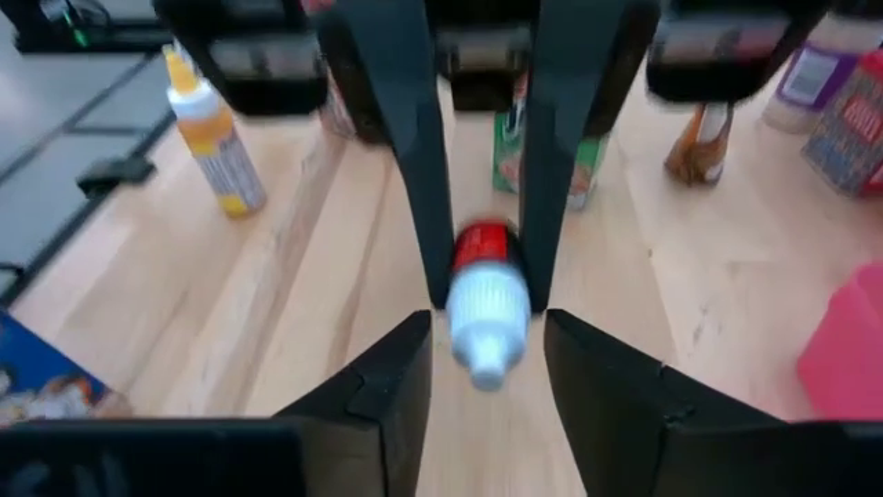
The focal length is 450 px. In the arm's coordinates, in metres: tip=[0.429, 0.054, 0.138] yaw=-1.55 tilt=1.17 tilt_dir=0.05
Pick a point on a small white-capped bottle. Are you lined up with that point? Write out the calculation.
Small white-capped bottle: at (489, 298)
Spot straight below the gripper: (487, 328)
Error right in the picture ≈ 0.000 m
Error up in the picture ≈ -0.008 m, after correcting for the viewing angle (in raw pixels, the point is above the landing spot)
Picture right, in the arm's axes = (cos(yaw), sin(yaw)) = (cos(-1.55), sin(-1.55)) = (0.021, -1.000)
Picture up, in the arm's axes = (-sin(yaw), cos(yaw)) = (1.000, 0.021)
Move = error right × picture right + error up × picture up = 0.000 × (0.021, -1.000) + (-0.008) × (1.000, 0.021) = (-0.008, 0.000) m
Goal = tip + move = (0.429, 0.054) + (-0.008, 0.000) = (0.421, 0.054) m
Distance to move = √((-0.008)² + 0.000²) = 0.008 m
Lined up (within 0.02 m)? 0.008 < 0.02, so yes
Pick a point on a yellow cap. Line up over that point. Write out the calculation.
Yellow cap: at (185, 82)
Spot straight below the gripper: (487, 328)
Error right in the picture ≈ -0.174 m
Error up in the picture ≈ 0.207 m
Picture right, in the arm's axes = (cos(yaw), sin(yaw)) = (cos(-1.55), sin(-1.55)) = (0.021, -1.000)
Picture up, in the arm's axes = (-sin(yaw), cos(yaw)) = (1.000, 0.021)
Move = error right × picture right + error up × picture up = -0.174 × (0.021, -1.000) + 0.207 × (1.000, 0.021) = (0.203, 0.178) m
Goal = tip + move = (0.429, 0.054) + (0.203, 0.178) = (0.632, 0.232) m
Distance to move = √(0.203² + 0.178²) = 0.270 m
Already lined up (within 0.02 m)? 0.270 ≥ 0.02, so no
